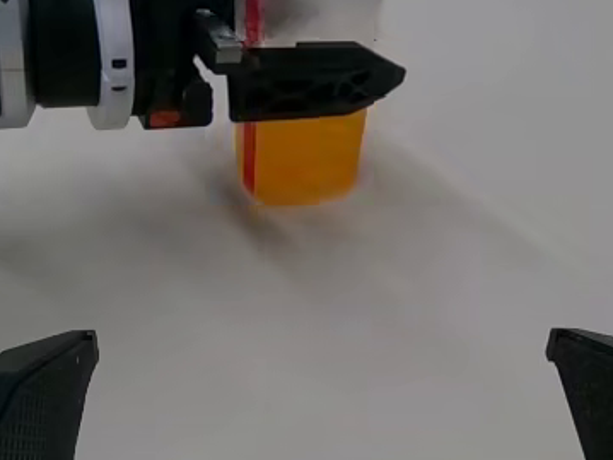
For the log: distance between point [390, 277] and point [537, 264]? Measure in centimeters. 6.7 centimetres
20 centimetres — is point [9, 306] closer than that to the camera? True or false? false
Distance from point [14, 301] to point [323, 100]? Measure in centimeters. 14.5 centimetres
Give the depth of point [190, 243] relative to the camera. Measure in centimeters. 29.5 centimetres
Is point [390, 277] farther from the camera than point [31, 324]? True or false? true
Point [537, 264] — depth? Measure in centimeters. 30.2 centimetres
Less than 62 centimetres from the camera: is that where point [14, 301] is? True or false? true
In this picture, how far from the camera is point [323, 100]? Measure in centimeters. 26.2 centimetres
